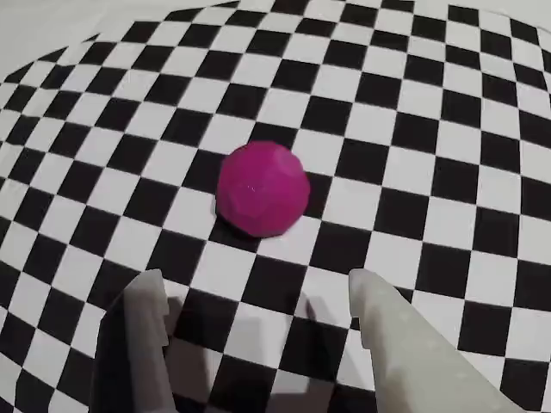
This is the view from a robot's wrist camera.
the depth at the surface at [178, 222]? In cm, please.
18.3 centimeters or so.
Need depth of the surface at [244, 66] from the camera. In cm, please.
Maybe 22.5 centimeters.
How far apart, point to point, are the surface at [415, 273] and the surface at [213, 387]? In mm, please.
Somewhere around 84 millimeters.
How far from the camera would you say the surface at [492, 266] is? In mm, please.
The surface at [492, 266] sits about 170 millimeters away.
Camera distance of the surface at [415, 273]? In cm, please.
About 17.0 centimeters from the camera.
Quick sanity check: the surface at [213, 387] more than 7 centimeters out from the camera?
Yes.
